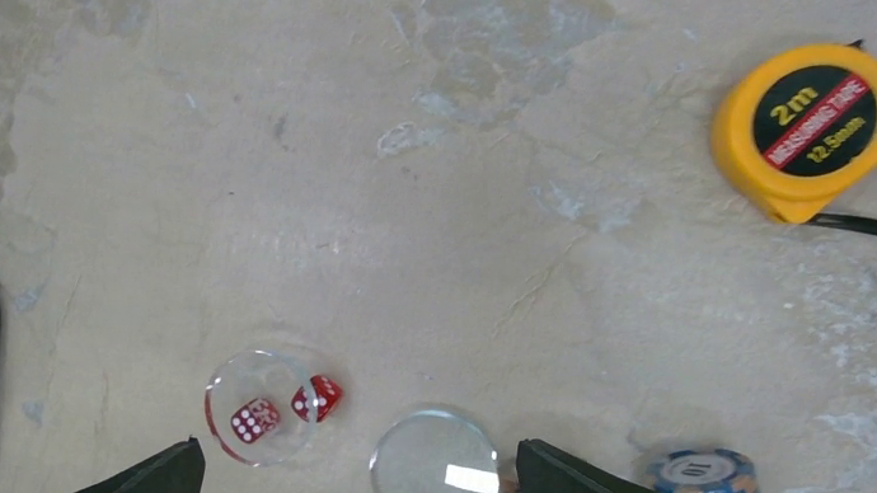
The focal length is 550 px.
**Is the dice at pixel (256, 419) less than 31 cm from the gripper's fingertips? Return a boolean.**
True

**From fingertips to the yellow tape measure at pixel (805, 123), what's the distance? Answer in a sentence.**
Measured from the fingertips, the yellow tape measure at pixel (805, 123) is 0.204 m away.

